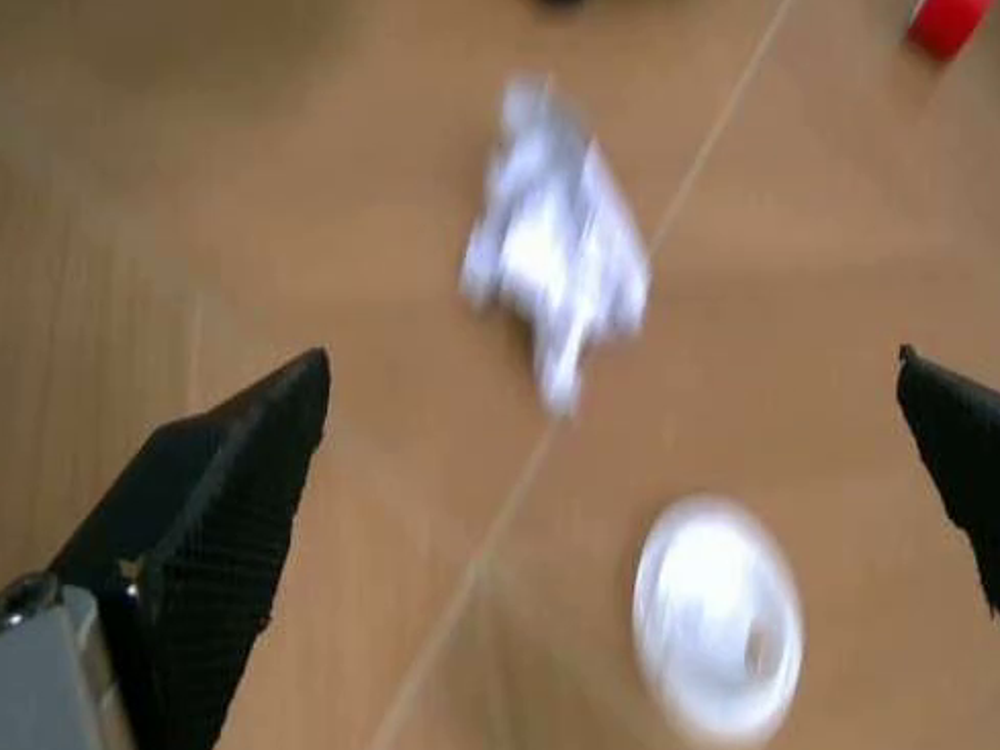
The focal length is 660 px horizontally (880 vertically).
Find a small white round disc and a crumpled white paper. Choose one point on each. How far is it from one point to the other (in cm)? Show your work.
Small white round disc: pixel (716, 624), depth ≈ 37.3 cm
Crumpled white paper: pixel (553, 256), depth ≈ 37.5 cm
Gap in the image plane ≈ 18.1 cm
Depth gap = 37.5 - 37.3 = 0.2 cm
Total distance = sqrt(gap in the image plane^2 + depth gap^2) = sqrt(18.1^2 + 0.2^2) = 18.1 cm
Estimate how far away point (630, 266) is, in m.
0.41
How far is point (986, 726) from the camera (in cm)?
38.5
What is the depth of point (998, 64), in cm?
68.3
